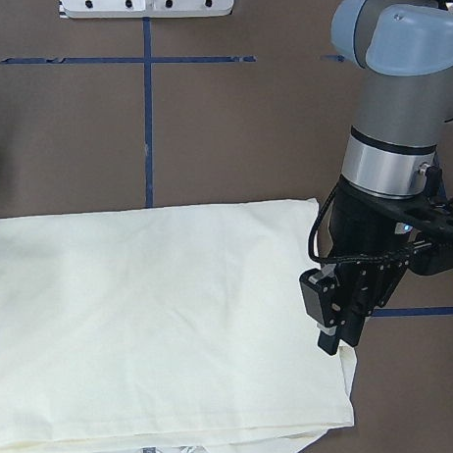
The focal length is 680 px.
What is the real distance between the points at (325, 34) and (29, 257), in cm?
55.7
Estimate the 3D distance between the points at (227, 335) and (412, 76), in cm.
40.1
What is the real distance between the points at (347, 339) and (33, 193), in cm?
45.2
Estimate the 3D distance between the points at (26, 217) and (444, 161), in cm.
58.1
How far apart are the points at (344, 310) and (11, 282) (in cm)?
40.4
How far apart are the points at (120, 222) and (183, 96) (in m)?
0.225
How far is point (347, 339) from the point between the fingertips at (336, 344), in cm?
1.4
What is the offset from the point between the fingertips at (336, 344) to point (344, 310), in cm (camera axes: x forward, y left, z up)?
-4.4, 0.1, 4.1
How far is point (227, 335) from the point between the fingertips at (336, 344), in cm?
16.2
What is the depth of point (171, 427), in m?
0.775
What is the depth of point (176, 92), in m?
0.975
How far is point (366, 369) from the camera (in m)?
0.820
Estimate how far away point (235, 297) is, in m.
0.830
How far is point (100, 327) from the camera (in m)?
0.817
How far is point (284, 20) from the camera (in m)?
1.046
